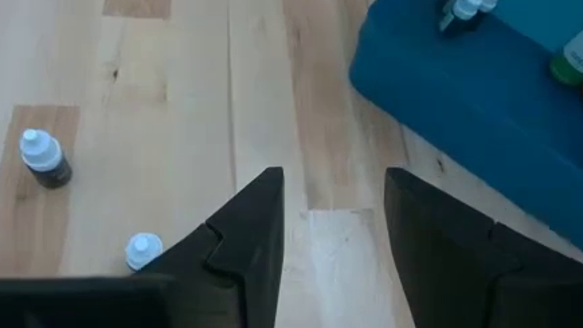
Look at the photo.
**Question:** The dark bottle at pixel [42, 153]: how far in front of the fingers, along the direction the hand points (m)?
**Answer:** Around 0.098 m.

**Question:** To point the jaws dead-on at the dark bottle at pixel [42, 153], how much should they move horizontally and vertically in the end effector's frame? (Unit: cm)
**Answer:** Left 13.5 cm, then down 4.1 cm.

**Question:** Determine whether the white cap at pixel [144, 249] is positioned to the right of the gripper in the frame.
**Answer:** Nope.

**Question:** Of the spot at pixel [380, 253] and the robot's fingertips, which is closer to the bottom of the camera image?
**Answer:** The spot at pixel [380, 253].

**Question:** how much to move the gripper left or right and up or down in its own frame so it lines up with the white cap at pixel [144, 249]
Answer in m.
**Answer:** Left 0.078 m, then down 0.073 m.

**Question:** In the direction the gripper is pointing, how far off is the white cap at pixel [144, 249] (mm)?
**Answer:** Around 67 mm.

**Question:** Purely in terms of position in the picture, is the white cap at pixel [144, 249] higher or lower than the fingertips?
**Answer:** Lower.

